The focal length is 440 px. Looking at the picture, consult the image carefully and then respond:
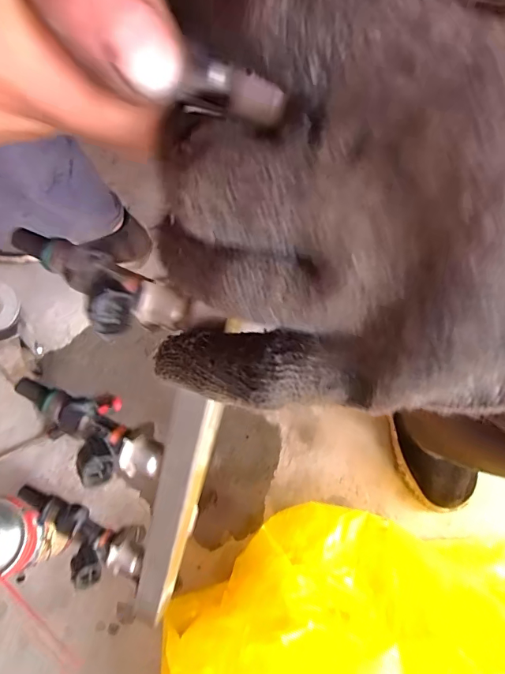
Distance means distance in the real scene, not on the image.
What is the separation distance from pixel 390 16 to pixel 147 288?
0.341 feet

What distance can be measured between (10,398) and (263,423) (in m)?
0.31

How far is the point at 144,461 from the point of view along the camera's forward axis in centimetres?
19.0

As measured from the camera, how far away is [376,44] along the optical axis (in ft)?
0.26

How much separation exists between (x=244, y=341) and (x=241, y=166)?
5.0 cm

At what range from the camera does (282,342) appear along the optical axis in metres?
0.12

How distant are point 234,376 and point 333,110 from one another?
0.231 feet

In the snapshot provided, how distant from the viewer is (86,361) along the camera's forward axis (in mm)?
565

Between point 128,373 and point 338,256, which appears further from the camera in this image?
point 128,373

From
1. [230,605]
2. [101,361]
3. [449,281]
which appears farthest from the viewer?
[101,361]

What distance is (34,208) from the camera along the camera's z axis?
0.47m

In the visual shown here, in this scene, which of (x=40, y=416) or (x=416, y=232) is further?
(x=40, y=416)

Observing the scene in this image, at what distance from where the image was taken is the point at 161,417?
0.55m

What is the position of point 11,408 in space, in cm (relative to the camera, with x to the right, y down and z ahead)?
(-29.2, 8.6, 53.3)

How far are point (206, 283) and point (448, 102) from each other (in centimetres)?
6.1

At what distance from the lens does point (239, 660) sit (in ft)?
1.16

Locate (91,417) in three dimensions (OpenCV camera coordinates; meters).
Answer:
(-0.072, 0.036, 0.197)

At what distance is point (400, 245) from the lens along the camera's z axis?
0.09 meters

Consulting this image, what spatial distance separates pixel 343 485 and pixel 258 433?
0.12 meters

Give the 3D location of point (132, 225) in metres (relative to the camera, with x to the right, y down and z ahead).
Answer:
(-0.152, -0.142, 0.560)

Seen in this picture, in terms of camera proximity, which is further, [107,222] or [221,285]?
[107,222]

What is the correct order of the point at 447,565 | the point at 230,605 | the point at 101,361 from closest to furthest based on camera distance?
the point at 230,605
the point at 447,565
the point at 101,361

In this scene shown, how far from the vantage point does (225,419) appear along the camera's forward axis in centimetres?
55.6
